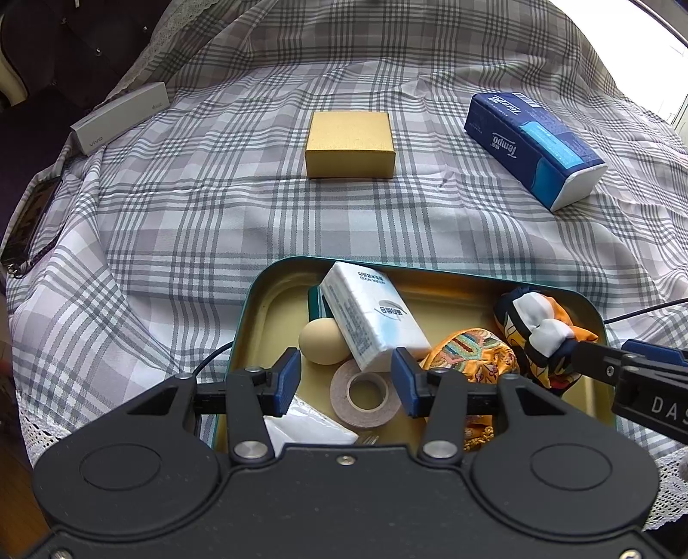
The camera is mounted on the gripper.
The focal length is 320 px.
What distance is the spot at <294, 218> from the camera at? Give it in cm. Approximately 28.8 cm
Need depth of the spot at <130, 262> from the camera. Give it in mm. Approximately 274 mm
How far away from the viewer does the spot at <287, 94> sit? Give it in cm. Approximately 40.9 cm
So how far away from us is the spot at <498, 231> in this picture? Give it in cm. Approximately 26.9 cm
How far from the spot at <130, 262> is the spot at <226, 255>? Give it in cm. Approximately 11.2 cm
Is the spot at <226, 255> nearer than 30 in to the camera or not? Yes
